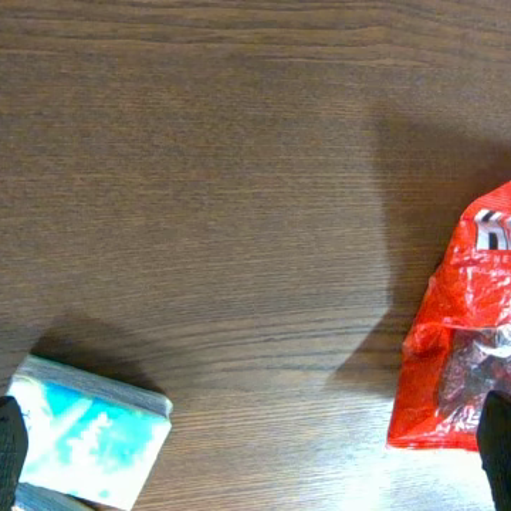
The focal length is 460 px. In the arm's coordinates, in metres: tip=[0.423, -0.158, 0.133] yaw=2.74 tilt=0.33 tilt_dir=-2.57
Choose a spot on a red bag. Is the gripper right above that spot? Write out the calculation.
Red bag: at (501, 327)
Where the gripper would land: (200, 272)
Error right in the picture ≈ 0.149 m
Error up in the picture ≈ -0.027 m
Picture right, in the arm's axes = (cos(yaw), sin(yaw)) = (cos(2.74), sin(2.74)) = (-0.920, 0.391)
Picture up, in the arm's axes = (-sin(yaw), cos(yaw)) = (-0.391, -0.920)
Move = error right × picture right + error up × picture up = 0.149 × (-0.920, 0.391) + (-0.027) × (-0.391, -0.920) = (-0.127, 0.083) m
New position = tip + move = (0.423, -0.158) + (-0.127, 0.083) = (0.296, -0.075) m
Distance to move = √((-0.127)² + 0.083²) = 0.152 m
Lined up (within 0.02 m)? 0.152 ≥ 0.02, so no
